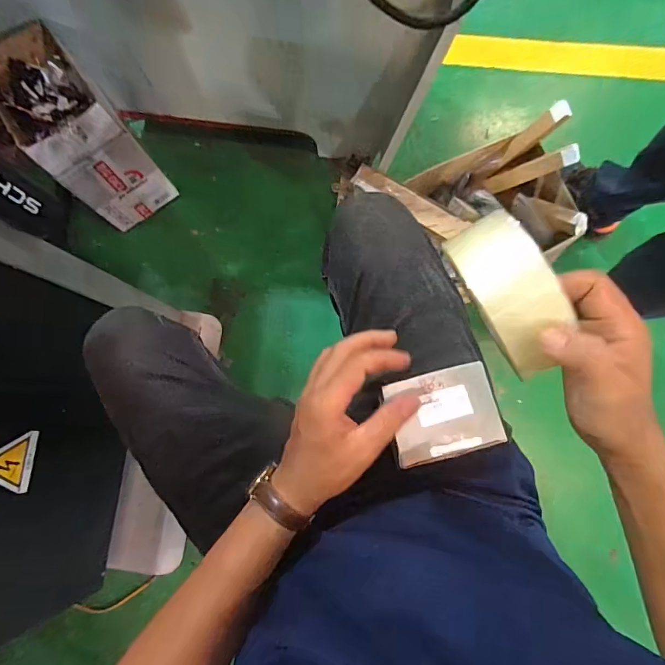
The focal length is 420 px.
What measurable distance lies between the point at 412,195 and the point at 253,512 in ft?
3.060

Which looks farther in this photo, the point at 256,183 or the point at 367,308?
the point at 256,183

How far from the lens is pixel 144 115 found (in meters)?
1.231

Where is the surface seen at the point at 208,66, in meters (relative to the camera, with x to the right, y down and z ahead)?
(-0.316, -0.684, 1.165)

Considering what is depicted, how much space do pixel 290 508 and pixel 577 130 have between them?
58.73 inches

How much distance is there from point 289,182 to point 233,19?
419 mm

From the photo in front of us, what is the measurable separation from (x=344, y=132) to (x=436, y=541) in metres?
1.189

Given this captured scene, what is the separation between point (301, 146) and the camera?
1.361m

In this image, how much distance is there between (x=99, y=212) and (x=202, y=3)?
1.964 ft

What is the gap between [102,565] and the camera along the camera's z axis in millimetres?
938

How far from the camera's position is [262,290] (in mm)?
1232

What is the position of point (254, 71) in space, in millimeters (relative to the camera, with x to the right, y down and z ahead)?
(-200, -677, 1168)

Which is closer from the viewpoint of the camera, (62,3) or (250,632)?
(250,632)

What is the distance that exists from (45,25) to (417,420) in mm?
1285

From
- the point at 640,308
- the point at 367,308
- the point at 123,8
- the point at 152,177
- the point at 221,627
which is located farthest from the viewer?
the point at 152,177

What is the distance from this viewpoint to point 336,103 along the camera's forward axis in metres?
1.189

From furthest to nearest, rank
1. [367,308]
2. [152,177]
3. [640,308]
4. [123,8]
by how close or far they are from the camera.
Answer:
[152,177] → [123,8] → [640,308] → [367,308]

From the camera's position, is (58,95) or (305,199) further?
(305,199)

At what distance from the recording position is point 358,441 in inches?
13.20

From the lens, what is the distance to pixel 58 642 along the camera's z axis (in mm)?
1291

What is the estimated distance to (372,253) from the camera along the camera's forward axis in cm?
52.1

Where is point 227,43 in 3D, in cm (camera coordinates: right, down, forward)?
(-25.3, -70.4, 110.6)

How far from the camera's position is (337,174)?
4.444ft
